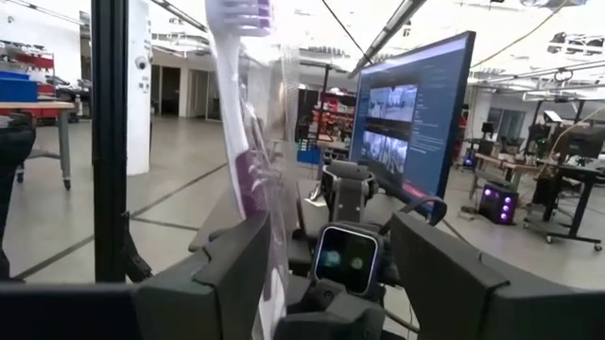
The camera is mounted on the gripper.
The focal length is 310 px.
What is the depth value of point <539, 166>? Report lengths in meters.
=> 3.811
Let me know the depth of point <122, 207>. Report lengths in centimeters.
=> 47.6
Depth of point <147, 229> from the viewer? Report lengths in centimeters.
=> 267.5
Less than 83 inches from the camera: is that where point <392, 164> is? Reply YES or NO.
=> YES
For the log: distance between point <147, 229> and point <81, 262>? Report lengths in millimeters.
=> 607
